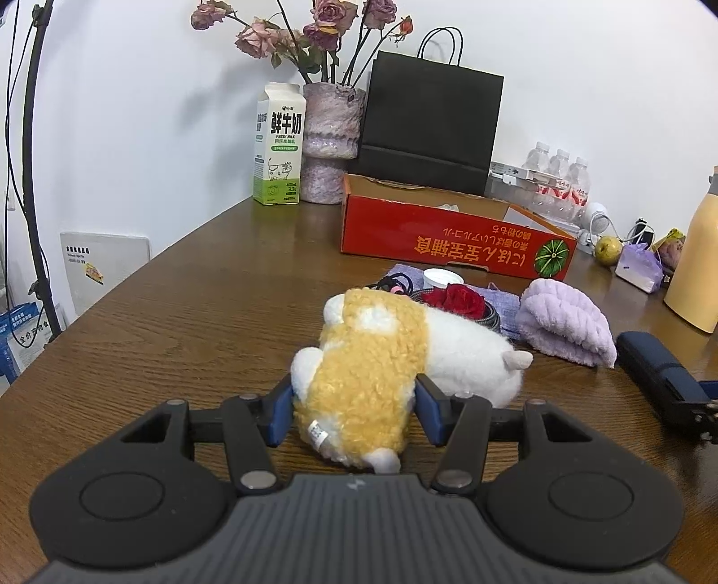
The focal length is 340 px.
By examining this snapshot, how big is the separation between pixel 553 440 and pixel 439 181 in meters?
0.61

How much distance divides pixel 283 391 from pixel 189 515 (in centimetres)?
8.2

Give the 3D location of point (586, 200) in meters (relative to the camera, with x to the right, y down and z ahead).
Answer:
(0.563, -0.245, 0.658)

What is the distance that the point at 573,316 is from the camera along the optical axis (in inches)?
9.08

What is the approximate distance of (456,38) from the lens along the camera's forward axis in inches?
22.10

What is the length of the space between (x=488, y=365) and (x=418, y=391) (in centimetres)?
5.0

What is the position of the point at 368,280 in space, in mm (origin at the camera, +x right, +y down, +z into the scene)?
(11, -20, 345)

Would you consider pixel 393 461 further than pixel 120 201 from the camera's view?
No

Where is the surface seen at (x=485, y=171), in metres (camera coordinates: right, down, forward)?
(0.253, -0.253, 0.592)

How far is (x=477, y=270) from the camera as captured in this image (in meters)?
0.42

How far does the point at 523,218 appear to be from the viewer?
544 millimetres

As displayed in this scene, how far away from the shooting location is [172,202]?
2.495 feet

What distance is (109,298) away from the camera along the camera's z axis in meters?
0.24

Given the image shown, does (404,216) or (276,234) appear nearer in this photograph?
(404,216)

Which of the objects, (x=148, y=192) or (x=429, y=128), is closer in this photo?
(x=429, y=128)

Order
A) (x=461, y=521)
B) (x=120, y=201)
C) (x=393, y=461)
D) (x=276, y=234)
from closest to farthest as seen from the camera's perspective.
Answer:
(x=461, y=521)
(x=393, y=461)
(x=276, y=234)
(x=120, y=201)

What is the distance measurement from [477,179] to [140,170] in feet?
2.74

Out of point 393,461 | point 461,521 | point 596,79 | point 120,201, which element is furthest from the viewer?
point 120,201

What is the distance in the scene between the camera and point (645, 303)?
44.0cm

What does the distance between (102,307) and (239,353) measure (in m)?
0.15

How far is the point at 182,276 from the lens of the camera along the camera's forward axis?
0.988ft

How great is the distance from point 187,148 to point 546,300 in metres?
0.82

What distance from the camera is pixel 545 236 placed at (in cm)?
39.2
